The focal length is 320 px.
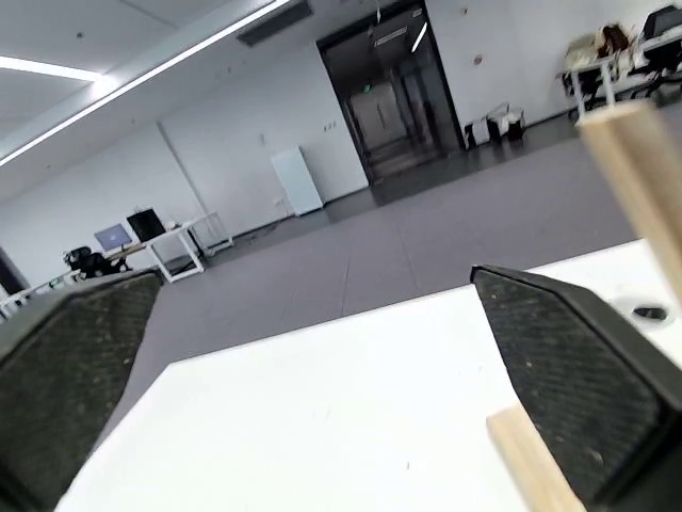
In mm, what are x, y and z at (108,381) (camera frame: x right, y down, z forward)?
(-51, 25, 72)

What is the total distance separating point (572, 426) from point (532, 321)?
21mm

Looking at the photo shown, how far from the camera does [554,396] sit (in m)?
0.065

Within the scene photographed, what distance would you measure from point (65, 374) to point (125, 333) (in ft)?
0.060

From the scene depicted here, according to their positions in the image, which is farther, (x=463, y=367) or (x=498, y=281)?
(x=463, y=367)

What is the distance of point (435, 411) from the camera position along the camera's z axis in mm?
323

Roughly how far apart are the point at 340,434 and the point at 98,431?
12.42 inches

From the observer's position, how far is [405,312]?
0.508 meters

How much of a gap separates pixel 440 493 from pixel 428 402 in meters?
0.094

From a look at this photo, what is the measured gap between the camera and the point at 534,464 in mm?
240

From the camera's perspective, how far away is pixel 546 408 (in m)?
0.068

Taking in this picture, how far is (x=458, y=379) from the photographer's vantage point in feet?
1.142

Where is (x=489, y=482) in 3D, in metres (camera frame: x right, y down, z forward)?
(0.115, 0.161, 0.243)

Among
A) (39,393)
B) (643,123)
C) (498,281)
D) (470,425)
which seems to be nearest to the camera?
(39,393)

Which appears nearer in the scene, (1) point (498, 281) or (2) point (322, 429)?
(1) point (498, 281)

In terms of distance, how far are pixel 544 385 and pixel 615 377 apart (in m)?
0.018

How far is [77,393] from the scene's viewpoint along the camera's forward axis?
0.063 m

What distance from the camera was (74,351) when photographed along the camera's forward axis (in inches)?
2.48

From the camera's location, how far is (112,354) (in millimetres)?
74

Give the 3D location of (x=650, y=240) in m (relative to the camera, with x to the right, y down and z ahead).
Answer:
(0.172, -0.015, 0.176)

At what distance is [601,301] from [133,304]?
0.339 feet

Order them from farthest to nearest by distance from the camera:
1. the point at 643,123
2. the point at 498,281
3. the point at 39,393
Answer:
1. the point at 643,123
2. the point at 498,281
3. the point at 39,393

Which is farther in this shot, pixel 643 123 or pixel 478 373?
pixel 478 373
